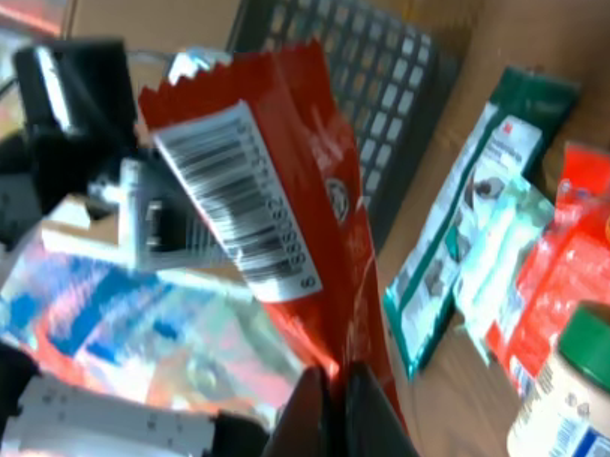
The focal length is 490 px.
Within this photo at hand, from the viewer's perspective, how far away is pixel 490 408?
35.5cm

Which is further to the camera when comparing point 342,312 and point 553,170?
point 553,170

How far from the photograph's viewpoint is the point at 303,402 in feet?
0.248

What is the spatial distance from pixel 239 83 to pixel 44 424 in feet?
1.658

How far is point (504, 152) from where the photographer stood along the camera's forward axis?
41.2 centimetres

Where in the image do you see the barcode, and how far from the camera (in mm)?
(237, 182), 81 mm

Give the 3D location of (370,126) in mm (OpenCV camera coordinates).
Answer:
(84, -129, 614)

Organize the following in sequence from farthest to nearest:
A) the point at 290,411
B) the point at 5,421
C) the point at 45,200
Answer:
the point at 5,421
the point at 45,200
the point at 290,411

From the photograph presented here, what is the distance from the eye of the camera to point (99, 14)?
900 mm

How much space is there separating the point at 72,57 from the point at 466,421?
15.12 inches

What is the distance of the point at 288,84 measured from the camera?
0.083 meters

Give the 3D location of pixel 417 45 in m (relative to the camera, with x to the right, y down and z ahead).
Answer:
(0.138, -0.224, 0.588)

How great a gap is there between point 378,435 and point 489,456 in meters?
0.331

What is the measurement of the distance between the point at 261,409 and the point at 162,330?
31.2cm

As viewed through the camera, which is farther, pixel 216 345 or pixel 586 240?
pixel 216 345

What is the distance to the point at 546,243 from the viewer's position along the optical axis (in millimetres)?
294

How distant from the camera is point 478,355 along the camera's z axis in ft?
1.273

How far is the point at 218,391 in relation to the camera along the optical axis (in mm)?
1177
